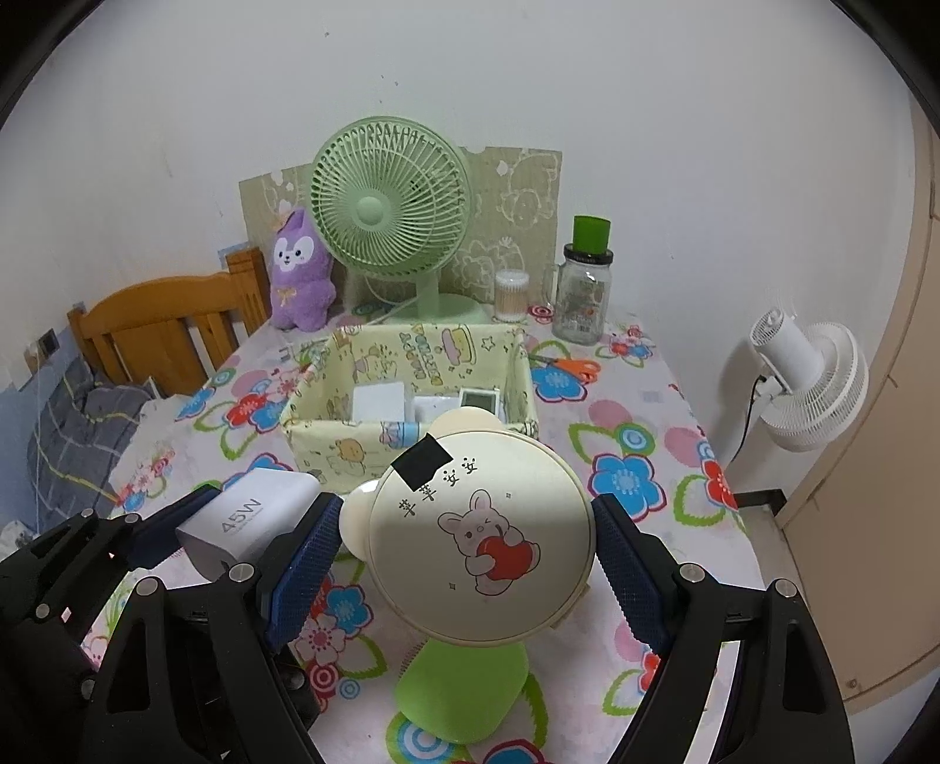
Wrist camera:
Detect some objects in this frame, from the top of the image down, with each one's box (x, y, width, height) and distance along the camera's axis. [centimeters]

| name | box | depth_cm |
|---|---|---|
| green desk fan | [310, 116, 179, 207] | 34.1 |
| purple plush toy | [271, 207, 65, 125] | 53.9 |
| glass jar | [552, 244, 61, 101] | 46.5 |
| cotton swab container | [494, 269, 35, 54] | 54.2 |
| orange scissors | [529, 355, 72, 29] | 46.5 |
| small white box | [351, 381, 57, 41] | 31.8 |
| small white box | [413, 396, 48, 28] | 39.8 |
| small white box | [176, 468, 145, 113] | 10.7 |

